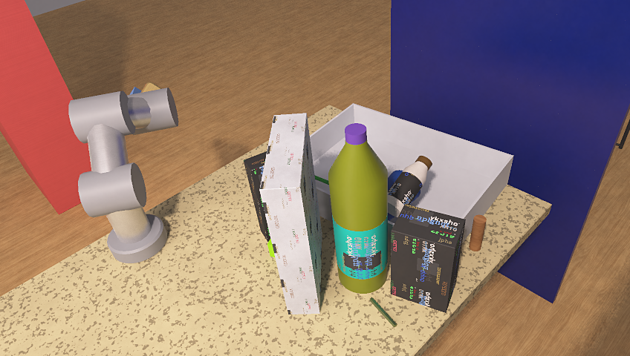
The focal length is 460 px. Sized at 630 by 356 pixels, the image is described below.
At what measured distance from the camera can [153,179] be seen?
6.990ft

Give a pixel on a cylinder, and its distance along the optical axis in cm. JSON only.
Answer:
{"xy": [477, 233], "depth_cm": 81.1}

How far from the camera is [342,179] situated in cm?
65.1

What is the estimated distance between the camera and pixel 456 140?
3.248ft

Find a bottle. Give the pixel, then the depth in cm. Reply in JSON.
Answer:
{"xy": [408, 185], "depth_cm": 83.4}

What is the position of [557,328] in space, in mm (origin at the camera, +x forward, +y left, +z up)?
(1368, -722, -450)

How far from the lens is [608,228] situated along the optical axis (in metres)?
1.643

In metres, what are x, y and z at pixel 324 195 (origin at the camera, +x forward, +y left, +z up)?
(0.899, -0.018, -0.034)

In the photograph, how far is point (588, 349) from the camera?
1311 millimetres

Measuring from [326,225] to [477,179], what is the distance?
34.2 cm

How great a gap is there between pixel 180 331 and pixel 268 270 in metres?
0.183

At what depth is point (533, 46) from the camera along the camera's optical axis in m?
1.071

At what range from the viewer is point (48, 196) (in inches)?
76.08

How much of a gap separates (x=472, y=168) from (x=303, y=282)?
496 millimetres

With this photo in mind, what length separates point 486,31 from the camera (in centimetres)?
113.9

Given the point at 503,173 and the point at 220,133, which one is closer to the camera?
the point at 503,173

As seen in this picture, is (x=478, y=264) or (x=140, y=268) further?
(x=140, y=268)

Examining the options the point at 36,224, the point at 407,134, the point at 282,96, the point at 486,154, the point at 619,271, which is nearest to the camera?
the point at 486,154

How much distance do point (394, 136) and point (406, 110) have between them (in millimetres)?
408
